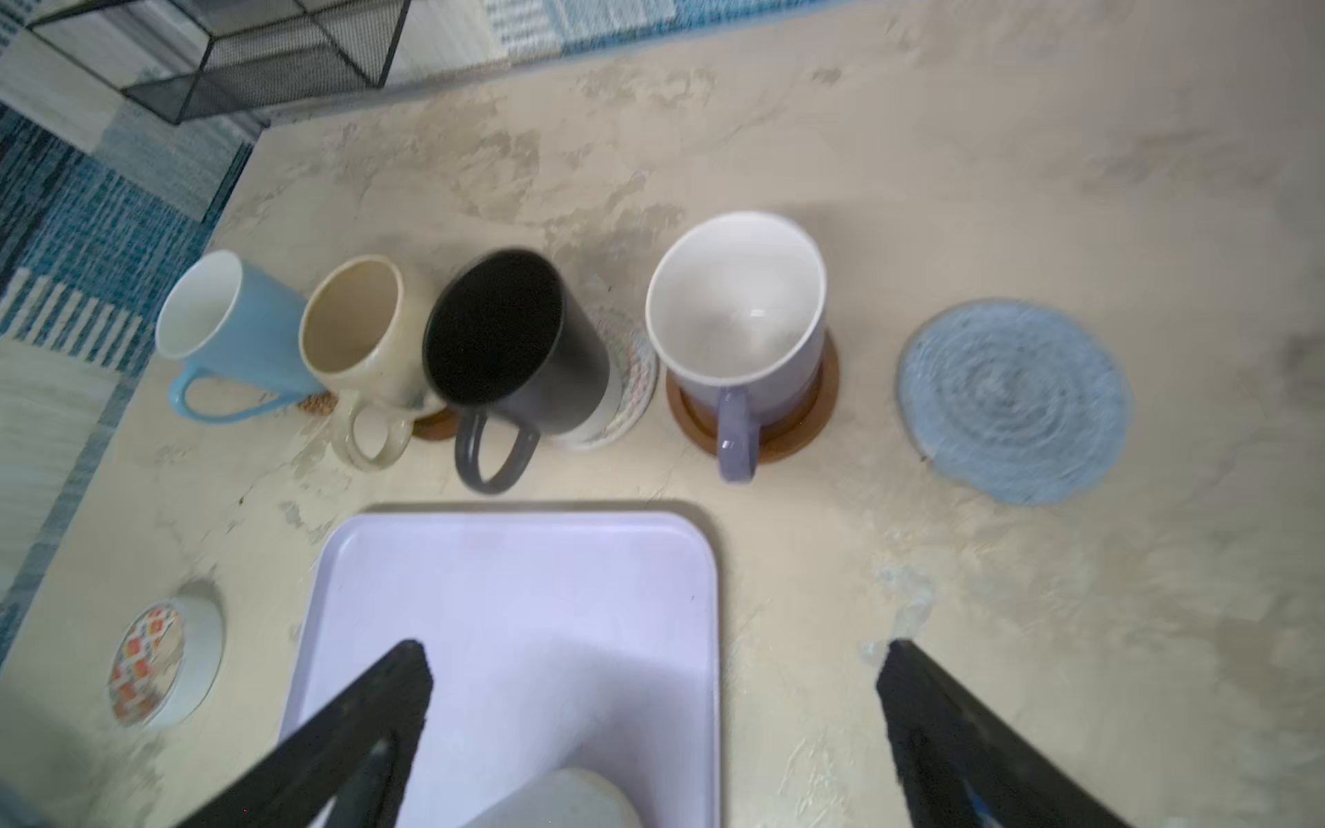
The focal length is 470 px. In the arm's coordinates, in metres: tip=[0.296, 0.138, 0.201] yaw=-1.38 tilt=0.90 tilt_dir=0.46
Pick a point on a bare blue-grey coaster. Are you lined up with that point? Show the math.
Bare blue-grey coaster: pixel (1016, 401)
Where the gripper would land if lowered vertically: (764, 638)
Gap right in the image ≈ 0.147 m
Gap up in the image ≈ 0.115 m
Image right, in the arm's axes = (cos(yaw), sin(yaw)) = (cos(-1.38), sin(-1.38)) = (0.190, -0.982)
Image up, in the arm's axes = (-sin(yaw), cos(yaw)) = (0.982, 0.190)
Move = gap right · image right + gap up · image up = 0.147 · (0.190, -0.982) + 0.115 · (0.982, 0.190) = (0.141, -0.123) m
New position = tip + move = (0.296, 0.138) + (0.141, -0.123) = (0.437, 0.015) m
Distance to move = √(0.141² + (-0.123)²) = 0.187 m
Lined up (within 0.02 m)? 0.187 ≥ 0.02, so no
